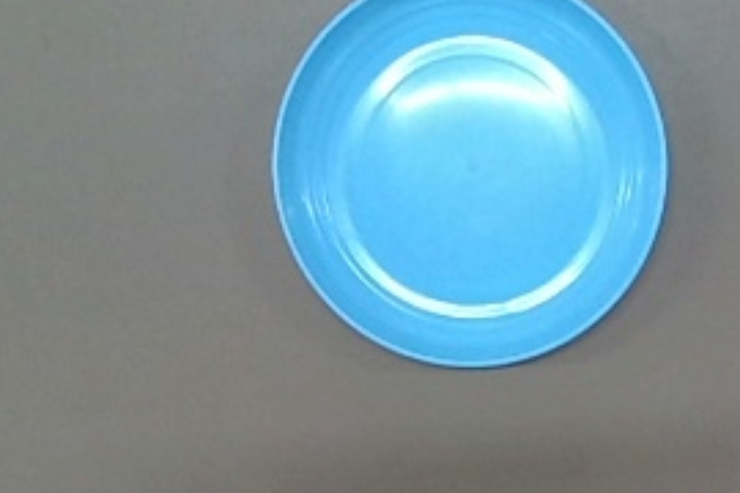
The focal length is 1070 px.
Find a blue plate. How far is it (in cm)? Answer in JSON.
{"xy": [467, 127], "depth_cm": 54.6}
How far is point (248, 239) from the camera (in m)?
0.568
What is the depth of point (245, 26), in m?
0.545
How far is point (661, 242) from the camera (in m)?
0.562
